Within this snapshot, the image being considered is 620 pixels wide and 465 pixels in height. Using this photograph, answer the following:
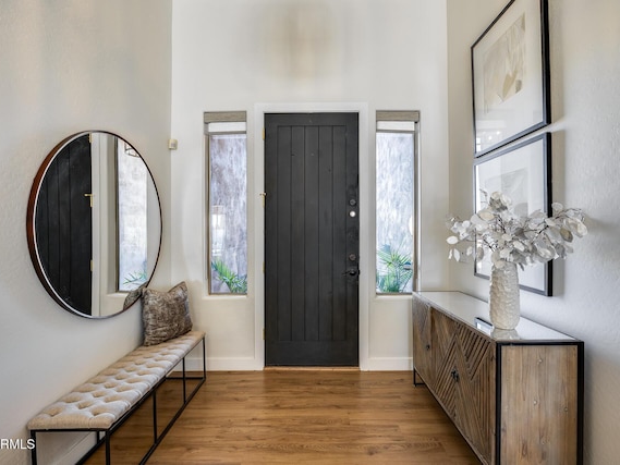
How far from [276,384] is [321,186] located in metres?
1.78

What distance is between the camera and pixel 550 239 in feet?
4.36

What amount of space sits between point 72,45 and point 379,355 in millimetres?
3203

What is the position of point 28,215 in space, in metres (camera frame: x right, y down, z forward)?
(-1.34, -0.08, 1.43)

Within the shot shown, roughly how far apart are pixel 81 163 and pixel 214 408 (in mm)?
1868

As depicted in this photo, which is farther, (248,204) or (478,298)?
(248,204)

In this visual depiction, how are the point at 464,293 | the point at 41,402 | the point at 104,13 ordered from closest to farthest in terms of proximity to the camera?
the point at 41,402 → the point at 104,13 → the point at 464,293

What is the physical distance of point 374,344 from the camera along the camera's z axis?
2837mm

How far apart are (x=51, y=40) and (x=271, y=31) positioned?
181 cm

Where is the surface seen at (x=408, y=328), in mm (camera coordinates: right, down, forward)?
(914, 897, 2845)

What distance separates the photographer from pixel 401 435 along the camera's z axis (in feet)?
6.39

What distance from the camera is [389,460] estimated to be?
174cm

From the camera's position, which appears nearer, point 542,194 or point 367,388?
point 542,194

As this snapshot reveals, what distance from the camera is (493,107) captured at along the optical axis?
2.08 m

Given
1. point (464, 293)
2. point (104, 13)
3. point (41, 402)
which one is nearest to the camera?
point (41, 402)

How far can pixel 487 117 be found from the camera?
2.15 meters

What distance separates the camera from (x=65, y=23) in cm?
169

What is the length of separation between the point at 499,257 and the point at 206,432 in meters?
2.03

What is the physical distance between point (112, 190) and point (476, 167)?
2589 mm

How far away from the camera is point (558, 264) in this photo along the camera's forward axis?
5.04ft

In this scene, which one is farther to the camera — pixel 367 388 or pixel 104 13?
pixel 367 388

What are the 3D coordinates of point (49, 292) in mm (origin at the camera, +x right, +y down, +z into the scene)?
(-1316, 302, 1510)

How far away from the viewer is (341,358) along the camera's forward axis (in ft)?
9.28
